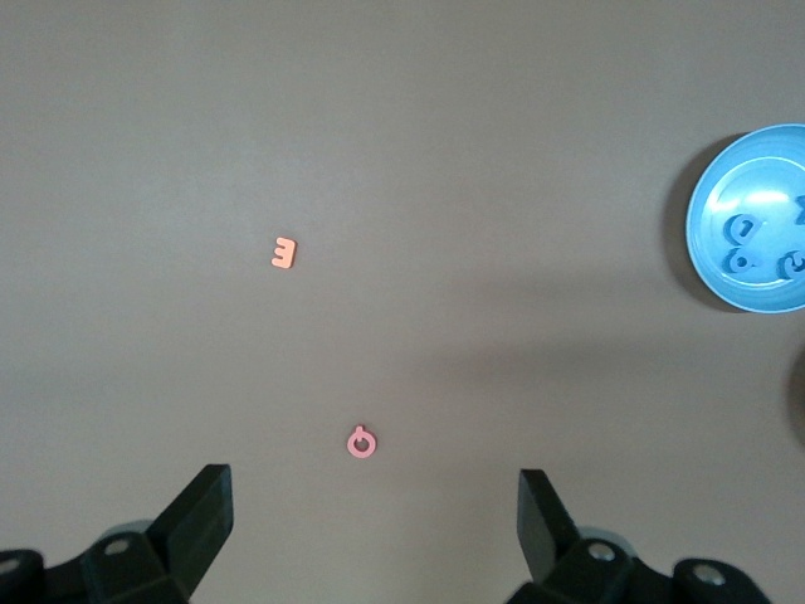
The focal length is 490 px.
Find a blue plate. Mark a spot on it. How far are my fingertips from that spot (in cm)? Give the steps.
Where the fingertips would meet: pixel (375, 491), depth: about 16.4 cm
Blue plate: pixel (745, 229), depth: about 53.2 cm
Ahead = object depth - fingertip depth = 53.2 - 16.4 = 36.8 cm
Right of the fingertips: about 38.3 cm
Down from the fingertips: about -14.8 cm
Distance = sqrt(ahead^2 + right^2 + down^2) = sqrt(36.8^2 + 38.3^2 + (-14.8)^2) = 55.1 cm
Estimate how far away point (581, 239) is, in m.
0.541
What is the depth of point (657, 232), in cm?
53.9
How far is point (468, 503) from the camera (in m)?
0.588
